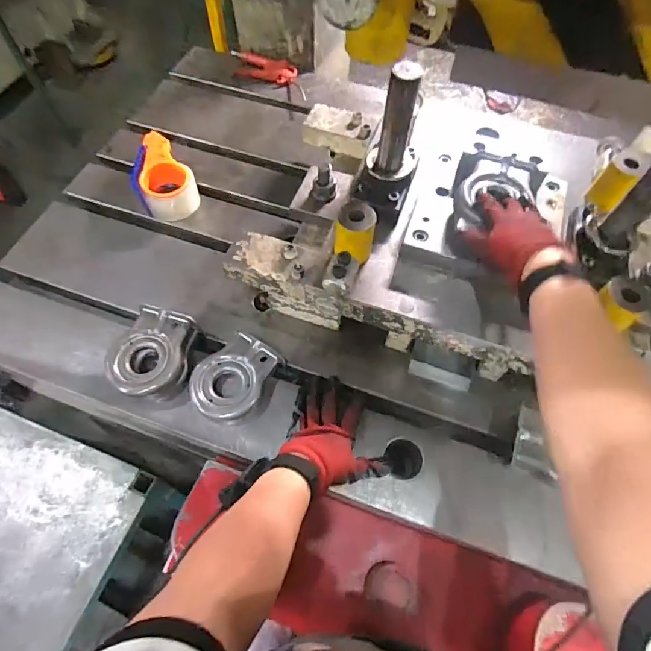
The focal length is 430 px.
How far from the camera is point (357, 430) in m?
0.566

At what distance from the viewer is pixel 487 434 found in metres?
0.577

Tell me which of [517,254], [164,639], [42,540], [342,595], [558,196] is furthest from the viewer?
[42,540]

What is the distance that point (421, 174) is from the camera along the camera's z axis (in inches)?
30.55

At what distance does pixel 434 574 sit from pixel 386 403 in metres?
0.221

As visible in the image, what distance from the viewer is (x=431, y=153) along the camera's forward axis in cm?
81.9

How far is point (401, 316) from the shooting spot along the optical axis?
560 mm

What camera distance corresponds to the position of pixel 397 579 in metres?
0.543

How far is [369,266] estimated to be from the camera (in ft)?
1.927

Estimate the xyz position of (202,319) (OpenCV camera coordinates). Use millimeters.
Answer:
(-190, -9, 658)

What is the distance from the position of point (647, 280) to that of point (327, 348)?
469 mm

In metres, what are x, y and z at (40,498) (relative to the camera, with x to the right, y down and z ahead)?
(-0.587, 0.356, 0.883)

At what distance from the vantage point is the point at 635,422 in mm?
277

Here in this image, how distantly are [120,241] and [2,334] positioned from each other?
0.223 meters

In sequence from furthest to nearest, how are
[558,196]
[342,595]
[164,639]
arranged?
1. [558,196]
2. [342,595]
3. [164,639]

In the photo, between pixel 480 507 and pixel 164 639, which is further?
pixel 480 507

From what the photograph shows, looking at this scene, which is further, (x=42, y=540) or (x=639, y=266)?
(x=42, y=540)

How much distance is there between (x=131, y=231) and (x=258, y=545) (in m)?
0.579

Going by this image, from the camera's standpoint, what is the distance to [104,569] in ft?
2.695

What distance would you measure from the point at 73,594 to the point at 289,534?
706 millimetres

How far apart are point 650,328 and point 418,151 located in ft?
1.591

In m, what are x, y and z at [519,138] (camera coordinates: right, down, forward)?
(0.407, -0.392, 0.900)

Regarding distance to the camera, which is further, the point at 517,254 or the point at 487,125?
the point at 487,125
